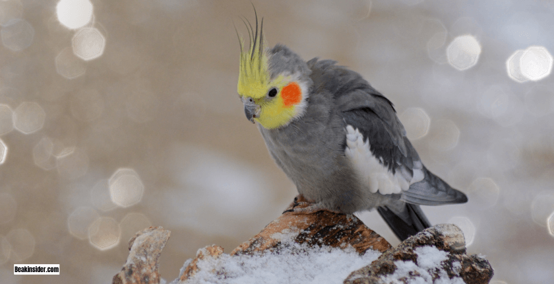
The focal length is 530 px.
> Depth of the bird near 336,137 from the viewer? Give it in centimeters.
29.8
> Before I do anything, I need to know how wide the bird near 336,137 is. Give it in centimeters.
8.6
